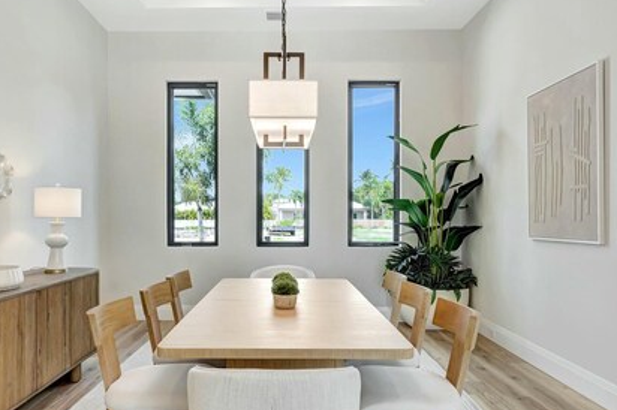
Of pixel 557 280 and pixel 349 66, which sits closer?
pixel 557 280

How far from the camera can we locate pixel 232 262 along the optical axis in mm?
5084

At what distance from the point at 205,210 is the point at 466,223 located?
290 cm

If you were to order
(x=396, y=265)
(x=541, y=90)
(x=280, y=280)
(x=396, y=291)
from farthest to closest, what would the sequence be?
(x=396, y=265) > (x=541, y=90) > (x=396, y=291) > (x=280, y=280)

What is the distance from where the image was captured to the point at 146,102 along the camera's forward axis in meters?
5.09

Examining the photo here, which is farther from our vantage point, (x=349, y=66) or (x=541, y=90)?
(x=349, y=66)

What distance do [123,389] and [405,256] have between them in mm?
3265

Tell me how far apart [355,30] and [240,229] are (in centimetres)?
258

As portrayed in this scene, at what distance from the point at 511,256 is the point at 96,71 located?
4.50 metres

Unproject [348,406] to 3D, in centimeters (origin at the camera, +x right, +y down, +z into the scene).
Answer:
(10, 54, 119)

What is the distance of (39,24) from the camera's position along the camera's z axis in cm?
364

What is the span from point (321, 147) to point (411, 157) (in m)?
1.02

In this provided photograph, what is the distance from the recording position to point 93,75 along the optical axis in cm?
468

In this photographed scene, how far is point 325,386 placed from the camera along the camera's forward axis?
1161mm

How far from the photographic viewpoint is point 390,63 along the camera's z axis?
5.22 meters

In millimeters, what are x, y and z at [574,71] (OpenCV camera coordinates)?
(1798, -906, 3239)

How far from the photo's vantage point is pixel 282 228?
518 centimetres

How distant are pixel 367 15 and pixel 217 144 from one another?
2093 mm

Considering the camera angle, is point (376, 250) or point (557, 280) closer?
point (557, 280)

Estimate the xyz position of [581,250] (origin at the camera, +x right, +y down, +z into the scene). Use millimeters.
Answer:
(1810, 310, 3117)

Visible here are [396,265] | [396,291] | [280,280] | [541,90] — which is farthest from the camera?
[396,265]

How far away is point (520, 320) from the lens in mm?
3854

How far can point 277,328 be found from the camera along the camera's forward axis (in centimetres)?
183
